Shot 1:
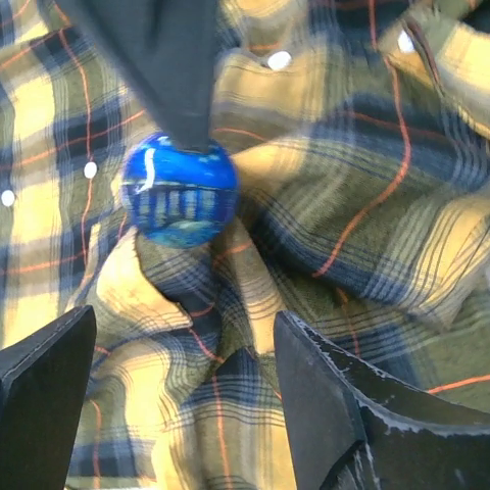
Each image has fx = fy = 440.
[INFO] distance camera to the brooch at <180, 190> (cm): 16.0
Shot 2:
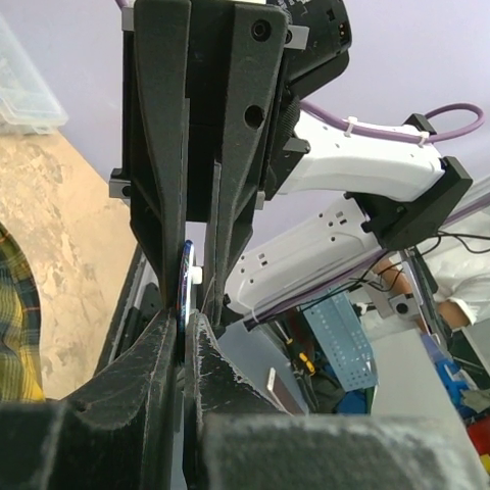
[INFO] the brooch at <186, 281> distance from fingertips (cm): 1.4
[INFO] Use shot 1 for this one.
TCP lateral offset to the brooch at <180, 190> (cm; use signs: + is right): -0.2
